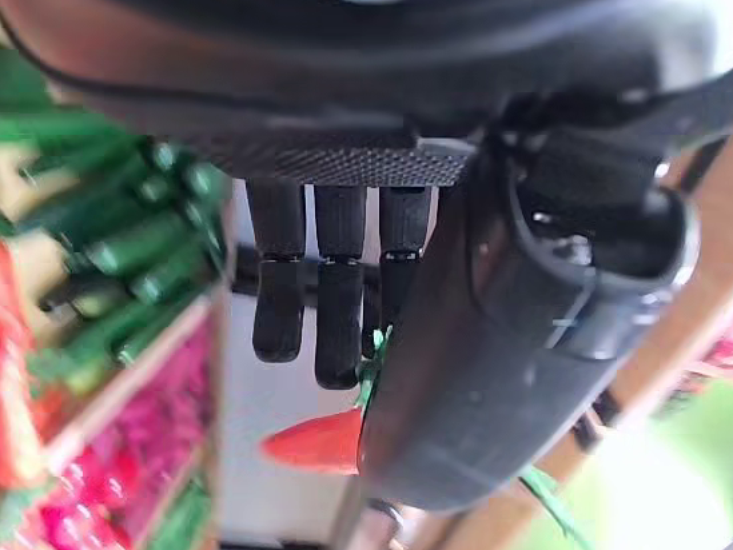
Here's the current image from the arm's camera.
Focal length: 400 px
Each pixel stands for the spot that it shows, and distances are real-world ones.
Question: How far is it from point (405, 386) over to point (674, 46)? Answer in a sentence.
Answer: As the crow flies, point (405, 386) to point (674, 46) is 6.0 cm.

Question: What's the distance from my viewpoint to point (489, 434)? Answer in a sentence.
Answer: Looking through the camera, point (489, 434) is about 7.1 cm away.

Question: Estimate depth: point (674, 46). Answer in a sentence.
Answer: In this image, the depth of point (674, 46) is roughly 4.0 cm.

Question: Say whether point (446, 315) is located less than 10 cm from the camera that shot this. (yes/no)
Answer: Yes.

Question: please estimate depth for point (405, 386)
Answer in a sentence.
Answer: The range from the camera to point (405, 386) is 7.5 cm.

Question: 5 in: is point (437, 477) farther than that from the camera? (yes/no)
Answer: No.

